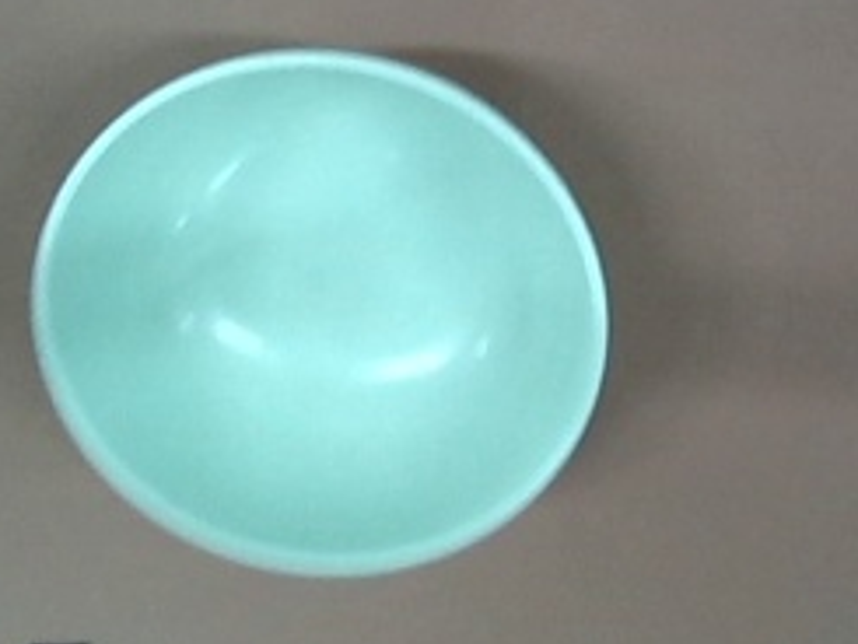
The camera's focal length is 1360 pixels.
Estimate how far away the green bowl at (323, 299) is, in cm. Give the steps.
Physical size ≈ 13.6 cm
Edge pixels: (122, 115), (516, 509)
Apparent size = √((516 - 122)² + (509 - 115)²) = 557 px
Distance from the camera = focal length · physical size / apparent size = 1360 · 13.6 / 557 = 33.2 cm
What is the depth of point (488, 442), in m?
0.35
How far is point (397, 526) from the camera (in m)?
0.35
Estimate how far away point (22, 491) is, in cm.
39.9
